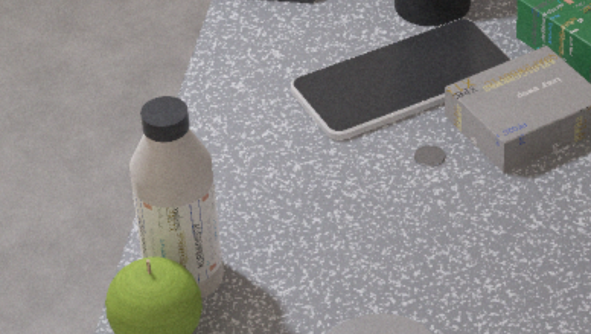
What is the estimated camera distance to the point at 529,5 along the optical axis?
1481mm

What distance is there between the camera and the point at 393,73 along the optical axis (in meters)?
1.48

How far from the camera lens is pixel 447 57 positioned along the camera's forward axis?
4.879 ft

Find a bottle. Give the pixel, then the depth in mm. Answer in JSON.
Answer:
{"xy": [175, 192], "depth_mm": 1251}

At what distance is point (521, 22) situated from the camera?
149.8 cm

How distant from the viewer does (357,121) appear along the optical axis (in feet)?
4.71

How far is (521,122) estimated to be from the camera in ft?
4.57
